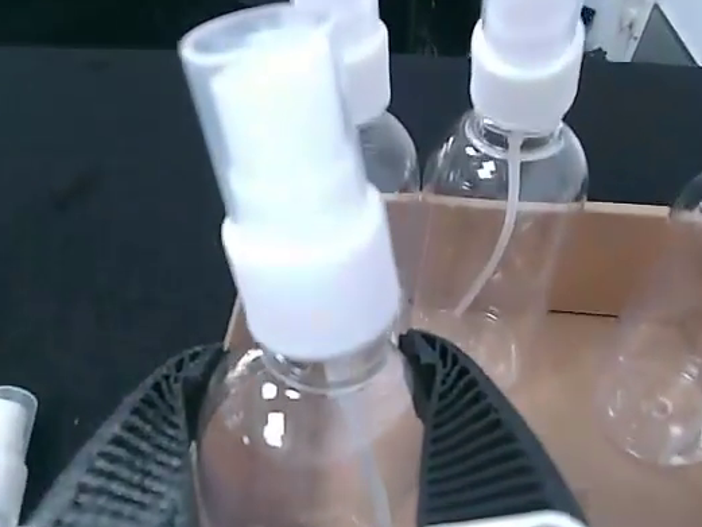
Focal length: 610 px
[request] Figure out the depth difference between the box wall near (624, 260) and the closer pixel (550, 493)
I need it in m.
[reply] 0.129 m.
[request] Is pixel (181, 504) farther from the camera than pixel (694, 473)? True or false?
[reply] False.
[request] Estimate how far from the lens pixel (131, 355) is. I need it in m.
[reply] 0.212 m.
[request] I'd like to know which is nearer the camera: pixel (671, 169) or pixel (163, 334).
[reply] Pixel (163, 334).
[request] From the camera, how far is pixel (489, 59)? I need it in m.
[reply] 0.133 m.
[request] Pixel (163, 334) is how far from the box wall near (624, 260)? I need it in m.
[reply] 0.164 m.
